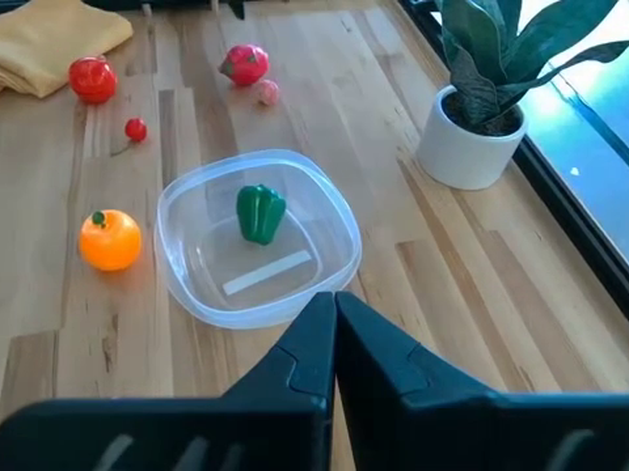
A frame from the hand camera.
Not the pixel distance, the real one: how far is point (533, 325) from point (67, 292)?
1: 265.1 centimeters
2: 42.7 centimeters
3: 144.3 centimeters
4: 78.5 centimeters
2
how far behind point (67, 292), depth-wise, is point (607, 192)?
1: 81.7 centimeters
2: 121.4 centimeters
2
Determine the additional camera distance of point (599, 148) over point (533, 325).
1: 93.4 centimeters
2: 134.0 centimeters
2
Quick one: depth of point (383, 90)?
1: 121.8 centimeters
2: 27.9 centimeters
3: 13.3 centimeters
4: 58.3 centimeters
4
Guess how far point (554, 363) is from the lens.
1: 37.7 centimeters
2: 21.4 centimeters
3: 66.2 centimeters
1
Could you work out the distance between point (607, 192) and point (383, 90)?
1: 201.0 centimeters
2: 139.9 centimeters
2
distance from camera to point (50, 162)?
1: 46.1 centimeters
2: 75.4 centimeters
1
